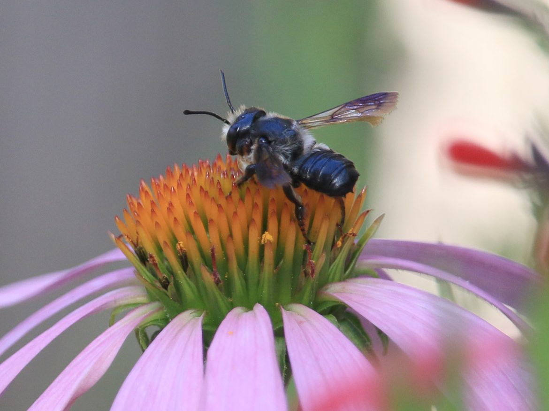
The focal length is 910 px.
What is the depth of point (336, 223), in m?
0.091
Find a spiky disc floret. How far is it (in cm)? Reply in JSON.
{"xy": [234, 241], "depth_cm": 8.8}
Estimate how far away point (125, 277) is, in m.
0.100
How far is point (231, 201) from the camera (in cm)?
9.1
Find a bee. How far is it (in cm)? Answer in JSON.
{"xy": [297, 146], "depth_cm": 9.5}
